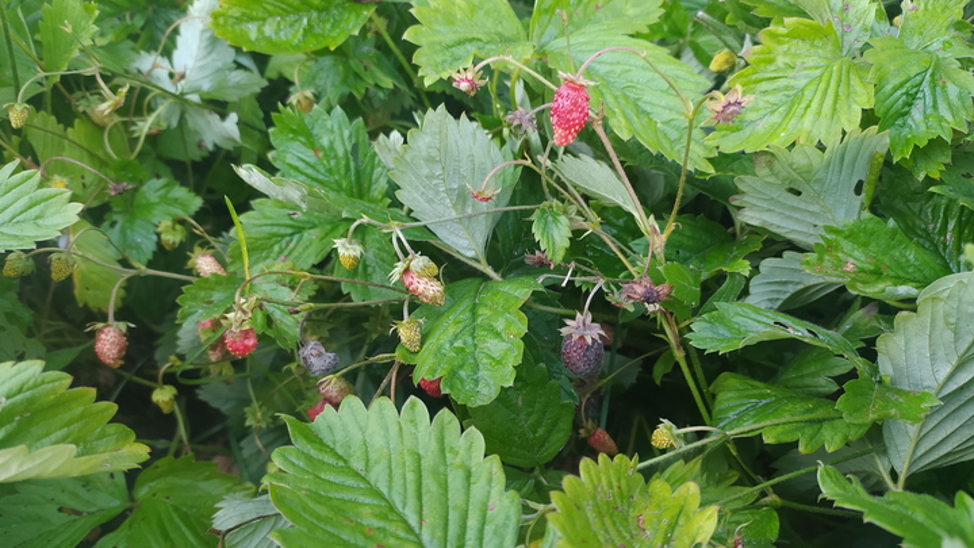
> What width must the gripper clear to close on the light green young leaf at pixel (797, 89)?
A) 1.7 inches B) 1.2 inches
B
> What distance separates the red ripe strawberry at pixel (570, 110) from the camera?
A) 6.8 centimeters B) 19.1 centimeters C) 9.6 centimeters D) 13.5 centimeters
B
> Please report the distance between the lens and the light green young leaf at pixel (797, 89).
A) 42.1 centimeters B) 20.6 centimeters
B
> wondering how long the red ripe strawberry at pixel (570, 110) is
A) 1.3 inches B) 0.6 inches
B
